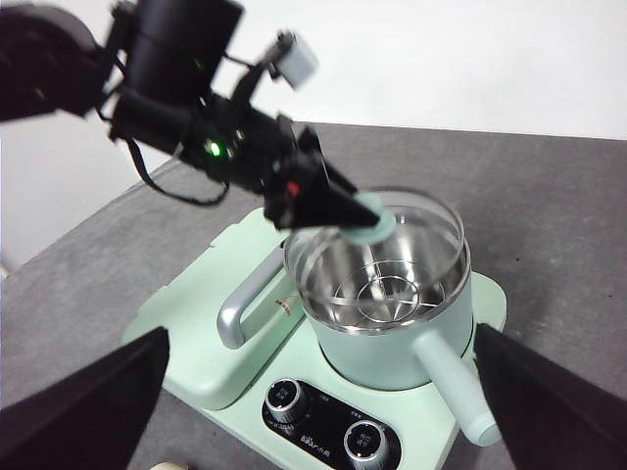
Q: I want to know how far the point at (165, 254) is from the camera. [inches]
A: 29.1in
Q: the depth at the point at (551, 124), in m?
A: 0.710m
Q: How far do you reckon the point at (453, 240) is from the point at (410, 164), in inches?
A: 15.3in
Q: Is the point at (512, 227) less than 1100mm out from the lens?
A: Yes
